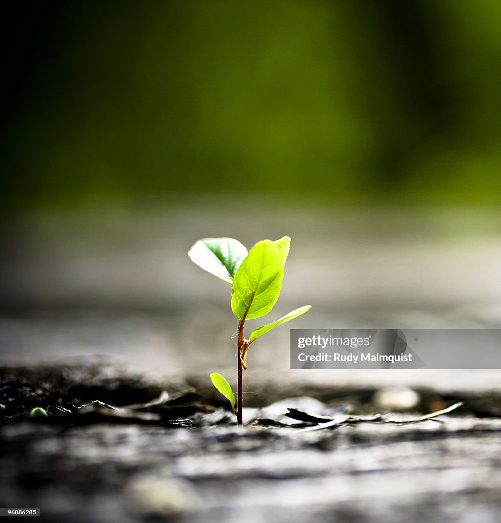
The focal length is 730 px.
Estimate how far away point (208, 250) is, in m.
0.22
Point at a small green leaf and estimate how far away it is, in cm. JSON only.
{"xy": [257, 281], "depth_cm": 19.8}
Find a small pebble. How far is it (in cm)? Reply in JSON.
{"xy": [161, 496], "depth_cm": 14.4}
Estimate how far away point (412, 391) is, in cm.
25.5
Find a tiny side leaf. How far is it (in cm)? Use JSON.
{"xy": [279, 322], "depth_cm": 20.0}
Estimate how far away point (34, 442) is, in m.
0.16
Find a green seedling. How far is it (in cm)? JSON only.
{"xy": [246, 294], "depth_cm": 20.1}
